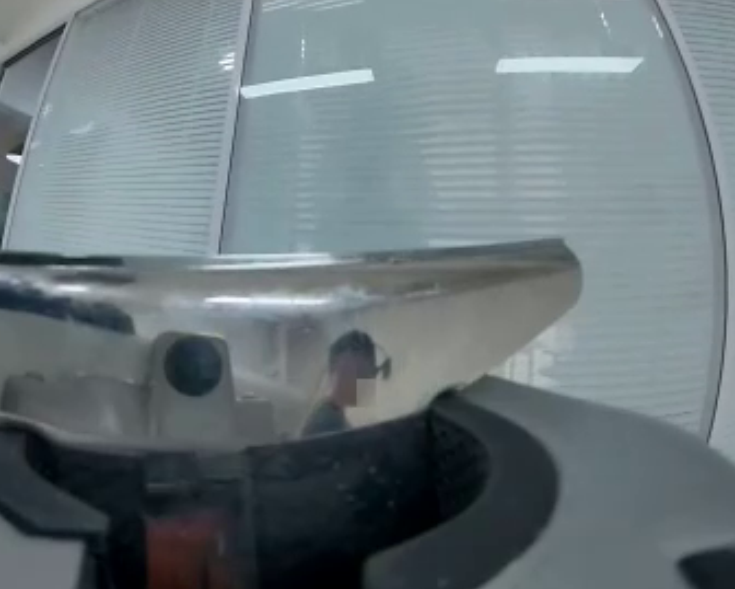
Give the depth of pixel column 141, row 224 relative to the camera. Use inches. I'd estimate 29.2 inches.
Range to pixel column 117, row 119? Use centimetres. It's 75.9 centimetres away.
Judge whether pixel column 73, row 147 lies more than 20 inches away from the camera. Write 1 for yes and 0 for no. 1
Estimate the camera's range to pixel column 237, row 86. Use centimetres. That's 69.5 centimetres.
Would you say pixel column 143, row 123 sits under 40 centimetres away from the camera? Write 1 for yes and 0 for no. 0
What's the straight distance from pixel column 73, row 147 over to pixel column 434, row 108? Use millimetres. They're about 1216 millimetres apart.
